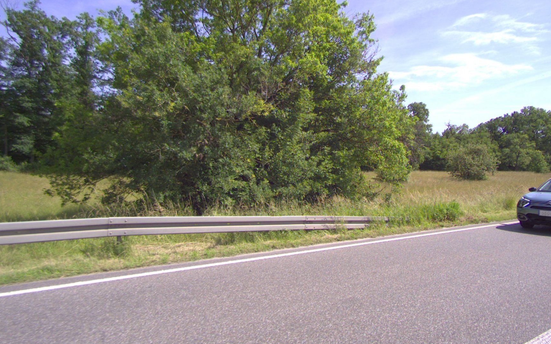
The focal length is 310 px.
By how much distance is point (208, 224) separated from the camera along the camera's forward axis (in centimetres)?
613

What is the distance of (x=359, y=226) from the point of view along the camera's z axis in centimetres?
810

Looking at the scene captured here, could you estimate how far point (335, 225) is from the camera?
7.68 meters

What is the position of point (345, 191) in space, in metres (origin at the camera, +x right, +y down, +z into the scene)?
(2.90, 0.77, 13.09)

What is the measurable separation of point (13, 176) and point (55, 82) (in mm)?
14881

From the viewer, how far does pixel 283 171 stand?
1237cm

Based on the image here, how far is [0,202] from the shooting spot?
19.8m

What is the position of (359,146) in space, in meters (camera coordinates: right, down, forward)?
(4.36, -1.26, 16.22)

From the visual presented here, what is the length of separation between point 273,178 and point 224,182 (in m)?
4.41

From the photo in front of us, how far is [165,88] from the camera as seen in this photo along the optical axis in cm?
906

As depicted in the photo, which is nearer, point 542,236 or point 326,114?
point 542,236

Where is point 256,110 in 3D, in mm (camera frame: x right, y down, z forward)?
(-507, -1547, 8276)

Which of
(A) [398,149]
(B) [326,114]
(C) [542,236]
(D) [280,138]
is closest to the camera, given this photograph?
(C) [542,236]

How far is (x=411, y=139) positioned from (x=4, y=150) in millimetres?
51603

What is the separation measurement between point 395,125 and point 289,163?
498cm

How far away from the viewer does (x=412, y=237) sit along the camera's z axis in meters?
7.39

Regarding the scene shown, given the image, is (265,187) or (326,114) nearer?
(265,187)

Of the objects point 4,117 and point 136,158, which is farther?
point 4,117

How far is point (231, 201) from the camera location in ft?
34.4

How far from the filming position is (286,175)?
12.9m

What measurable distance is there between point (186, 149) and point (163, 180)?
1412mm

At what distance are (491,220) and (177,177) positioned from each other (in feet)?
36.2

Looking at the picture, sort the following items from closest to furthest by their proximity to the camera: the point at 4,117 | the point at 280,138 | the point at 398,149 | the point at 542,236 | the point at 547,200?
1. the point at 542,236
2. the point at 547,200
3. the point at 398,149
4. the point at 280,138
5. the point at 4,117
